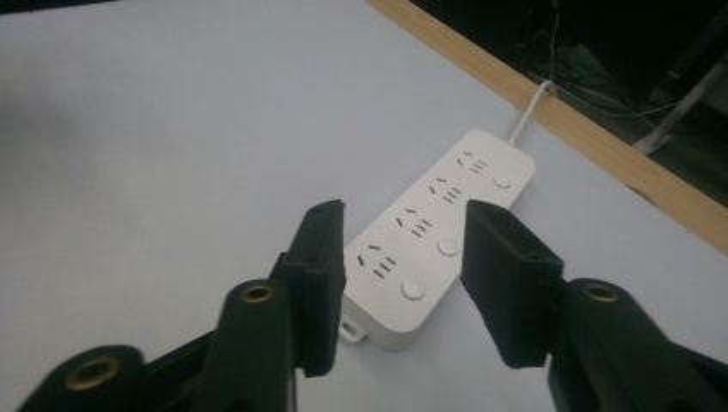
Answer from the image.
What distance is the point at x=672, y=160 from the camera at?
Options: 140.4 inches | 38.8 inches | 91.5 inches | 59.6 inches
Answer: 59.6 inches
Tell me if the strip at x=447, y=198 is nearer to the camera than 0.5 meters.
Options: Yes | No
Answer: Yes
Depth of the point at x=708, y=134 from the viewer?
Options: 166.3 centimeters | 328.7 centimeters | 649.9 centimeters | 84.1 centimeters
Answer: 166.3 centimeters
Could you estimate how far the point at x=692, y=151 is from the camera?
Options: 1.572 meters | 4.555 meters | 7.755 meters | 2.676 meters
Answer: 1.572 meters
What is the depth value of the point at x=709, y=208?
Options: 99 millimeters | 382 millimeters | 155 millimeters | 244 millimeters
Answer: 382 millimeters
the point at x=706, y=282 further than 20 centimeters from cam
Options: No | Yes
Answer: Yes
